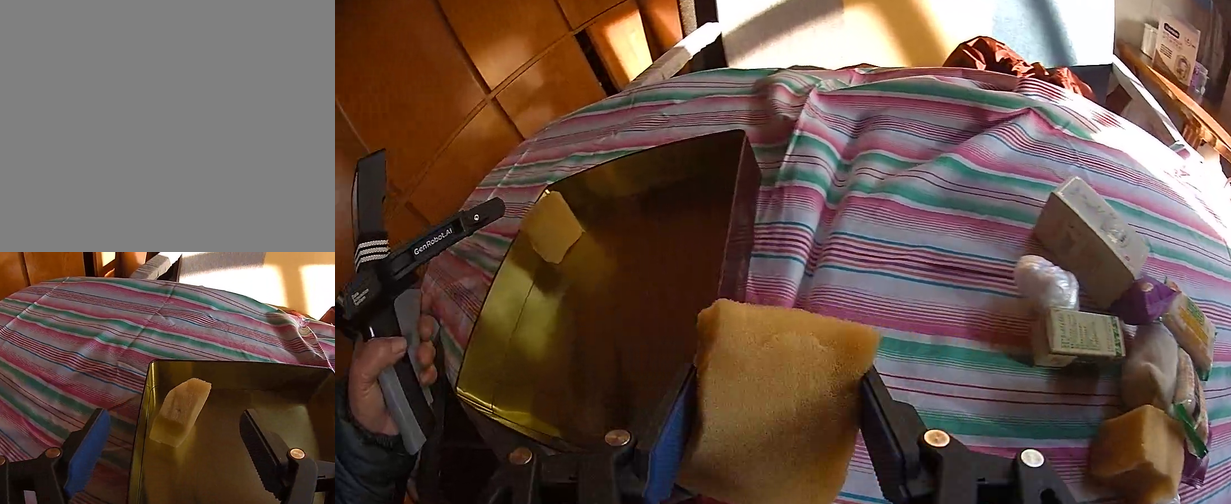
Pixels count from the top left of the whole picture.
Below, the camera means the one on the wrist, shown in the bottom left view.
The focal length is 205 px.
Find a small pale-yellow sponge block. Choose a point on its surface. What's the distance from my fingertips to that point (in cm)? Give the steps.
Where the fingertips would meet: pixel (173, 408), depth ≈ 13.1 cm
Small pale-yellow sponge block: pixel (182, 416), depth ≈ 18.2 cm
Forward = object depth − fingertip depth = 18.2 − 13.1 = 5.1 cm
Right of the fingertips ≈ 0.8 cm
Down from the fingertips ≈ 2.1 cm
Distance = √(forward² + right² + down²) = √(5.1² + 0.8² + 2.1²) = 5.6 cm
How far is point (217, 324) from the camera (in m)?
0.39
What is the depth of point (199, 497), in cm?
17.4
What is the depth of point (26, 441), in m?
0.20
